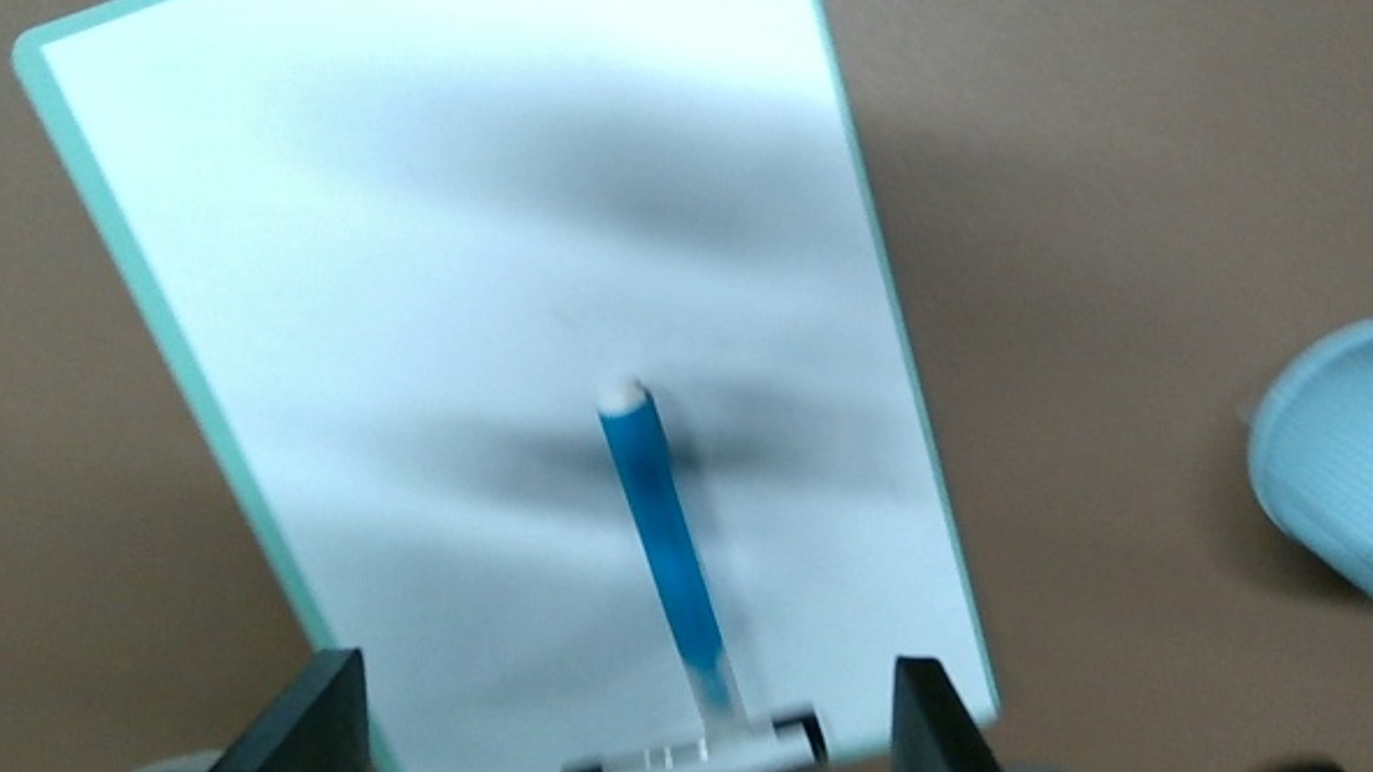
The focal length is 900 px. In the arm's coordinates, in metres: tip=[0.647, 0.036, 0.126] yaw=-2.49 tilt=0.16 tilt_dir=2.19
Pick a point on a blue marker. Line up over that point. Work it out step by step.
Blue marker: pixel (631, 423)
Where the gripper would land: (659, 438)
Gap right in the image ≈ -0.009 m
Gap up in the image ≈ 0.005 m
Image right, in the arm's axes = (cos(yaw), sin(yaw)) = (cos(-2.49), sin(-2.49)) = (-0.795, -0.606)
Image up, in the arm's axes = (-sin(yaw), cos(yaw)) = (0.606, -0.795)
Move = gap right * image right + gap up * image up = -0.009 * (-0.795, -0.606) + 0.005 * (0.606, -0.795) = (0.010, 0.001) m
Target = tip + move = (0.647, 0.036) + (0.010, 0.001) = (0.657, 0.037) m
Length of the move = sqrt(0.010^2 + 0.001^2) = 0.010 m
Lined up before the move (within 0.02 m)? 0.010 < 0.02, so yes
